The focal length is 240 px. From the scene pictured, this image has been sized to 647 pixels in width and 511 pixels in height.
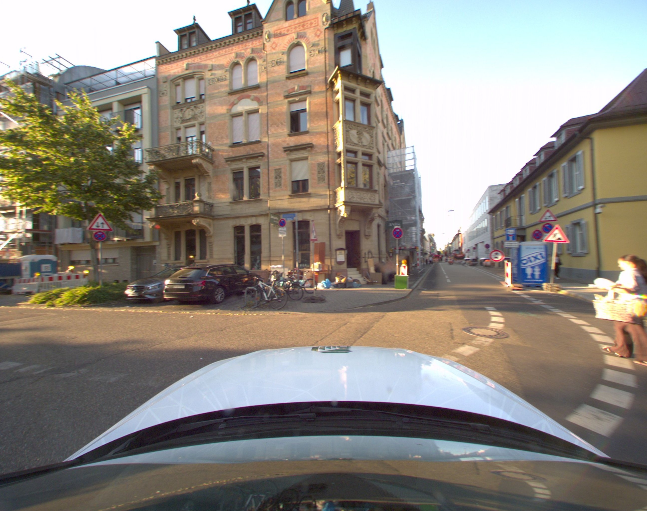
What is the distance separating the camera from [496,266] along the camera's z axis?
14917 mm

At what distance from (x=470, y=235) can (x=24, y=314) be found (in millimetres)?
74176

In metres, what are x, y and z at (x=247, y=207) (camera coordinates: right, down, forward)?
(-5.22, -3.00, 15.72)

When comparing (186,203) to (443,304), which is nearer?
(443,304)

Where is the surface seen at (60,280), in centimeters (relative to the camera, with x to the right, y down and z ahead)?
(-1602, 155, 1446)

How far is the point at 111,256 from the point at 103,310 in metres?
13.4

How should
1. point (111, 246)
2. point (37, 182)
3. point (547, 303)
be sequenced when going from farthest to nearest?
1. point (111, 246)
2. point (37, 182)
3. point (547, 303)

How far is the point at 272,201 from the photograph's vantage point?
1513 centimetres

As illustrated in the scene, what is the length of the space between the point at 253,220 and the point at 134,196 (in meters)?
5.96

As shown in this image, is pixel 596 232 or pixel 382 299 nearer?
pixel 382 299

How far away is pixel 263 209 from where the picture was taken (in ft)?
50.6

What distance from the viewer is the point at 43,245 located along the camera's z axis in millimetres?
19351

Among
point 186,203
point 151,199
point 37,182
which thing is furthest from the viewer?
point 186,203

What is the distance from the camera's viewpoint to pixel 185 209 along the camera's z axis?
51.0 feet

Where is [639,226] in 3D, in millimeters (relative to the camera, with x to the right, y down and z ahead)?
(14943, -1319, 11625)

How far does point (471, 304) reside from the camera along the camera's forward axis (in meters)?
7.82

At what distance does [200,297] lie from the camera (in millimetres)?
8427

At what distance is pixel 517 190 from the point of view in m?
23.4

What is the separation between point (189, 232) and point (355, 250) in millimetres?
13846

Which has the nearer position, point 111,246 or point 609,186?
point 609,186

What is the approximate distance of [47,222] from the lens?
20.0 m

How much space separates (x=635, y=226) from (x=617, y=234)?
2.54 ft

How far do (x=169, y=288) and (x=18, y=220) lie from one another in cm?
2162
